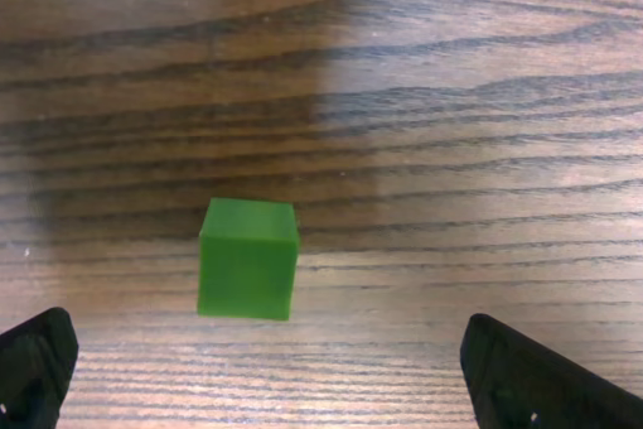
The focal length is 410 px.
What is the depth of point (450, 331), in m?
0.151
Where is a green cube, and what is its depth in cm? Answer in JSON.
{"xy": [250, 237], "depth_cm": 10.7}
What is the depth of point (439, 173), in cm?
12.9
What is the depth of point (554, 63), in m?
0.118
